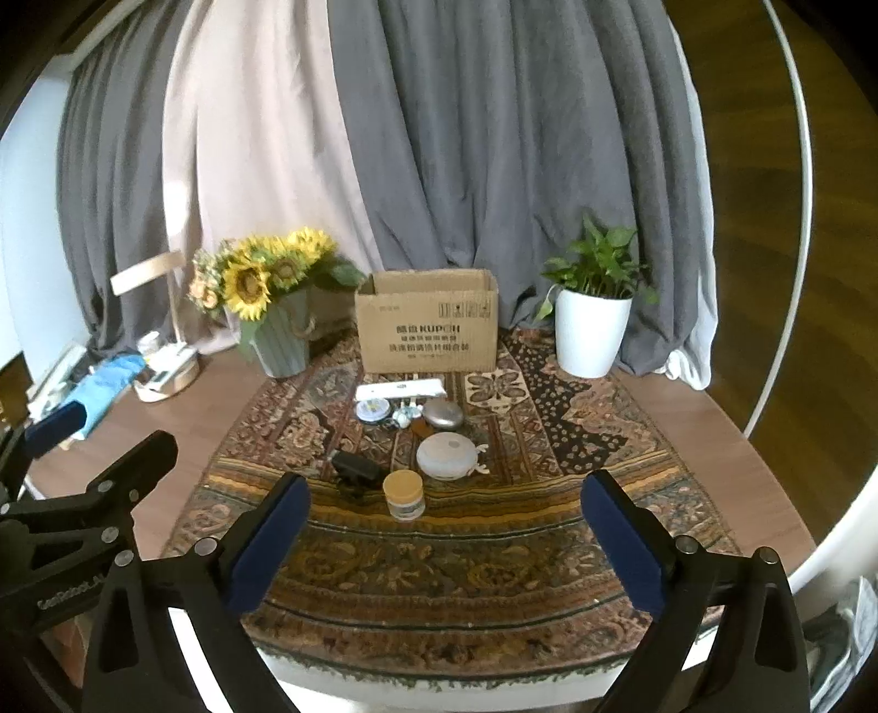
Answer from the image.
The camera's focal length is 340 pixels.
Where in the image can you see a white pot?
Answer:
x=591, y=324
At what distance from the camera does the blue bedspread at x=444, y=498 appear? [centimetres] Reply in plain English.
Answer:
There isn't a blue bedspread in this view.
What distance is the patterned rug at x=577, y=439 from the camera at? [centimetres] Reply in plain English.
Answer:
Depth: 43.3 cm.
